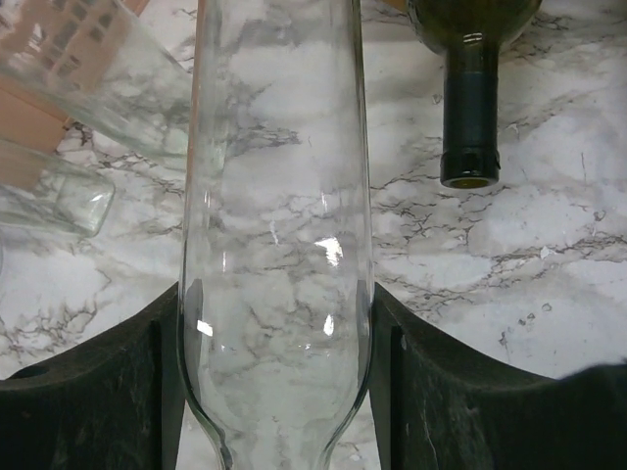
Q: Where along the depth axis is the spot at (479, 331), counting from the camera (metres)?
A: 0.296 metres
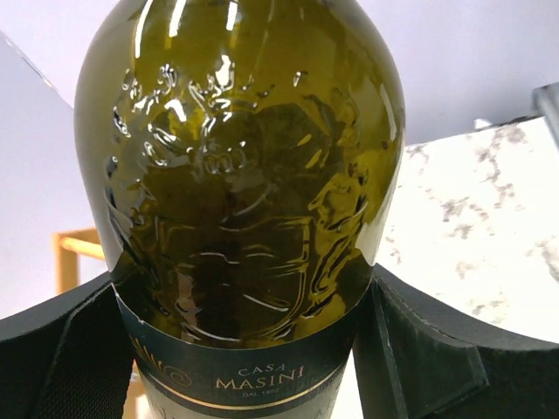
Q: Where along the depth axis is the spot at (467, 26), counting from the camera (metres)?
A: 0.506 metres
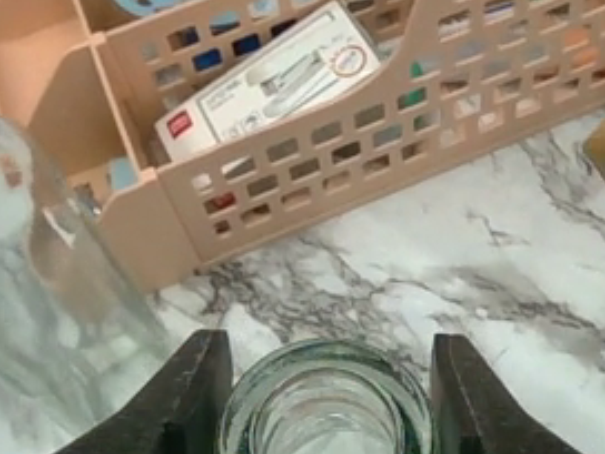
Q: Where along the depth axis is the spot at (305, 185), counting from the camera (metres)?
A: 0.452 metres
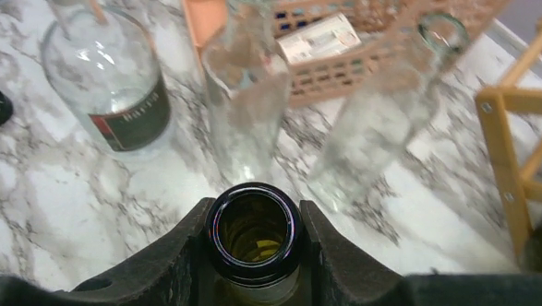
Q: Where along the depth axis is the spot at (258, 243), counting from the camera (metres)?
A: 0.157 metres
